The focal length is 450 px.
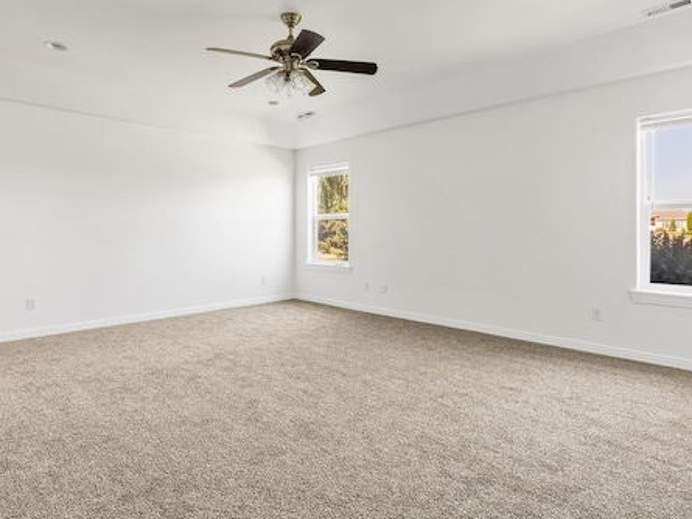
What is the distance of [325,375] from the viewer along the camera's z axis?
3583mm

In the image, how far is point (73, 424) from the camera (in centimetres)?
259

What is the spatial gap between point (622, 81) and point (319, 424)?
3922 millimetres

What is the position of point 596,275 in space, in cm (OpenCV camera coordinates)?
(233, 14, 433)

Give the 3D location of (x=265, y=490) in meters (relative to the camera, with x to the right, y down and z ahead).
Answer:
(-0.36, 1.01, 2.00)

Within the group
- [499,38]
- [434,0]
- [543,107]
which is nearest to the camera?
[434,0]

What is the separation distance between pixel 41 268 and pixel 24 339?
75 centimetres

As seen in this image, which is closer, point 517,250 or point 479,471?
point 479,471

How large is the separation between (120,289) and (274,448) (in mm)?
3772

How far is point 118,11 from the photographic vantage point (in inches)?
127

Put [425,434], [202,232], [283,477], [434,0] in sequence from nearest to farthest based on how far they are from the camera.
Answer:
[283,477], [425,434], [434,0], [202,232]

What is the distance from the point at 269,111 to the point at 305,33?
132 inches

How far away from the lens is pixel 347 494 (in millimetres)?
1990

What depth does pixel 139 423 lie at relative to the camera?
2636 millimetres

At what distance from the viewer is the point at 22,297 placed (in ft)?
14.9

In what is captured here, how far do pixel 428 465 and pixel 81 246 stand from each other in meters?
4.48

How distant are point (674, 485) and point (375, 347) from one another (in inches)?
103

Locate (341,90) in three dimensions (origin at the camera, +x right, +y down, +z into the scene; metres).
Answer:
(-0.07, -2.01, 5.26)

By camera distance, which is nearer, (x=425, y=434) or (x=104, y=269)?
(x=425, y=434)

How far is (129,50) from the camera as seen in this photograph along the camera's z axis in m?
3.95

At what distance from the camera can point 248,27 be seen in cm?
350

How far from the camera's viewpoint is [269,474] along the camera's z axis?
6.98 feet

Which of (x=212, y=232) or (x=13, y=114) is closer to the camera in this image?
(x=13, y=114)
